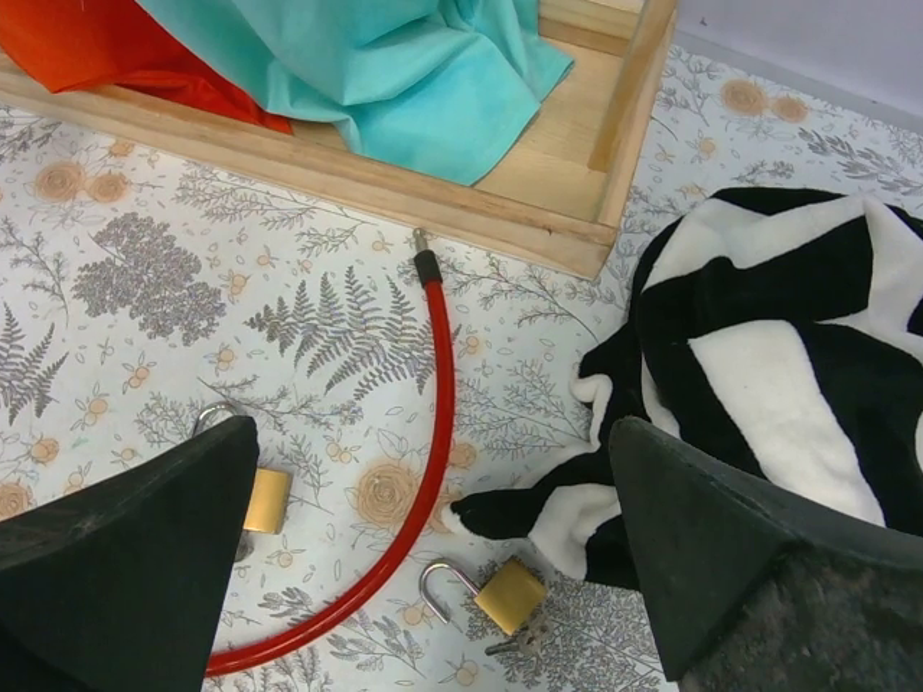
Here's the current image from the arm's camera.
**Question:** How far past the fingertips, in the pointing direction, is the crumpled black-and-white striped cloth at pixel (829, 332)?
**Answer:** Roughly 6 inches

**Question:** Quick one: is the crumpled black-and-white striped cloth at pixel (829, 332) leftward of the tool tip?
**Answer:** No

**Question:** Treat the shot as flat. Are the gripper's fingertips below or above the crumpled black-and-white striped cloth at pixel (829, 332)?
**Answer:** Below

